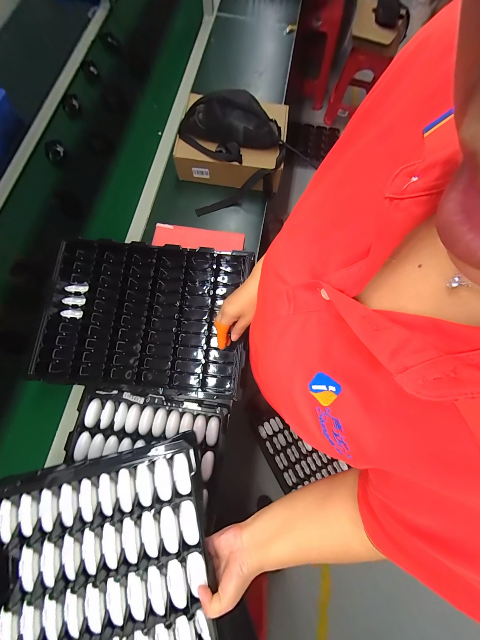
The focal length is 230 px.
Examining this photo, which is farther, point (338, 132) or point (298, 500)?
point (338, 132)

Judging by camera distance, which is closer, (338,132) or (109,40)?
(109,40)

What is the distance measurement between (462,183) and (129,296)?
593 millimetres

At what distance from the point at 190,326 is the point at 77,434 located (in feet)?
1.116

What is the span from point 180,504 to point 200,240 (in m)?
0.629

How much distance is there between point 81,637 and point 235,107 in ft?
3.629

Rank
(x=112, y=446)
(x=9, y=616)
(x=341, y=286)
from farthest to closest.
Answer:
(x=112, y=446), (x=9, y=616), (x=341, y=286)

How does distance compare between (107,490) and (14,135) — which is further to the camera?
(14,135)

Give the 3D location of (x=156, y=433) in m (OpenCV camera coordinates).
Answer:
(-0.189, 0.257, 0.512)

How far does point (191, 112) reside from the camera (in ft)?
2.154

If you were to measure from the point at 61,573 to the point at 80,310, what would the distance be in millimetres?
461

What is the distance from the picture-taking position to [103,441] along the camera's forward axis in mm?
500

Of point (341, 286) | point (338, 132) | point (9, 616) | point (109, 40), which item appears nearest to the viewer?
point (341, 286)

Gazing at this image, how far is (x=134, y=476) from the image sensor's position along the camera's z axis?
0.376 meters

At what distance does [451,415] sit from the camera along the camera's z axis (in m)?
0.120

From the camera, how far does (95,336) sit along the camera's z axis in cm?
53.6

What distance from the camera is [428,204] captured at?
0.473 feet

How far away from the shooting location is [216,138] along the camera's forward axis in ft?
2.107

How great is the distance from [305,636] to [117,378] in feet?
6.137

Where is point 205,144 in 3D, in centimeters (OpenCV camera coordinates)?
(-10.1, -51.2, 66.1)

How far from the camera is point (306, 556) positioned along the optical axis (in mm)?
312

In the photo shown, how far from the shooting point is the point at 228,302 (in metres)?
0.413

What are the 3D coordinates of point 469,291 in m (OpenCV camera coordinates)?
(0.135, -0.017, 0.134)
